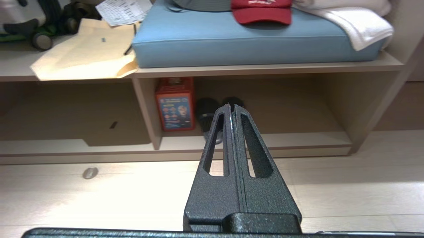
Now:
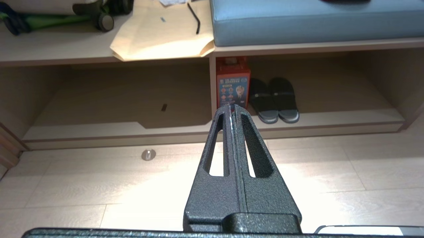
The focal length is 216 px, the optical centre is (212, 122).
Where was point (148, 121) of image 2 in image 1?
[93, 139]
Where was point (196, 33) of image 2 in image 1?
[124, 55]
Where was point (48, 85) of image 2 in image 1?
[3, 100]
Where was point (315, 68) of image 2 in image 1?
[273, 88]
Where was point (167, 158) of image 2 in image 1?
[107, 177]
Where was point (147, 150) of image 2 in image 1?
[89, 169]
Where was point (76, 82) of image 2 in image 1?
[34, 98]
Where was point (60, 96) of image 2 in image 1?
[14, 111]
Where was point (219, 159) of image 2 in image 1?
[156, 180]
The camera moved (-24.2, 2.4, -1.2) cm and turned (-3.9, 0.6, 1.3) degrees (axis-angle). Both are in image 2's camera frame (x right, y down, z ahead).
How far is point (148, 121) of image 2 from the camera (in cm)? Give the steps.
In image 1: (93, 139)
Lens distortion: small
With the camera's turn undone = (93, 139) rotated by (3.9, -0.6, -1.3) degrees = (91, 127)
Disparity in x = 91 − 148 = -57 px
Pixels from centre = 91 − 212 = -121 px
Depth = (focal length × move right − pixels from centre × move ahead) / disparity = (216 × (-24.2) − (-121) × (-1.2)) / (-57) = (-5227.2 − 145.2) / (-57) = -5372.4 / (-57) = 94.3 cm
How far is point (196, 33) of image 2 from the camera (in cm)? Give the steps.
In image 1: (124, 55)
Lens distortion: small
With the camera's turn undone = (124, 55) rotated by (3.9, -0.6, -1.3) degrees = (118, 40)
Disparity in x = 118 − 196 = -78 px
Pixels from centre = 118 − 212 = -94 px
Depth = (focal length × move right − pixels from centre × move ahead) / disparity = (216 × (-24.2) − (-94) × (-1.2)) / (-78) = (-5227.2 − 112.8) / (-78) = -5340 / (-78) = 68.5 cm
